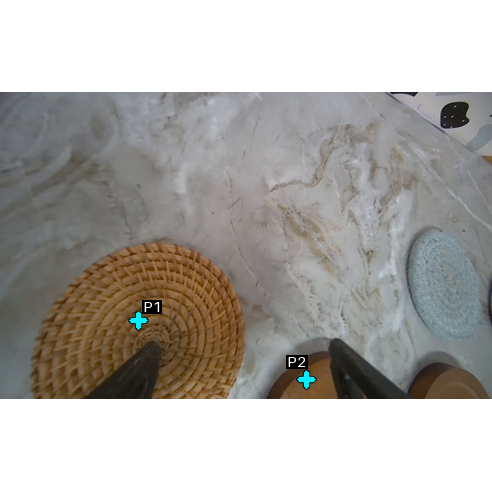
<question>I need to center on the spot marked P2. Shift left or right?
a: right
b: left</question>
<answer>a</answer>
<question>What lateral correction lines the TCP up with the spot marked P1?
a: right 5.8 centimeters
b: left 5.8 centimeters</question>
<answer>b</answer>
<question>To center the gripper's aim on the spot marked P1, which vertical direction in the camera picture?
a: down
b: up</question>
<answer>b</answer>
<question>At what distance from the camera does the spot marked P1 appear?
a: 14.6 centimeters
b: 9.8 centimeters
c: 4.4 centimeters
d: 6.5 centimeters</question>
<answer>b</answer>
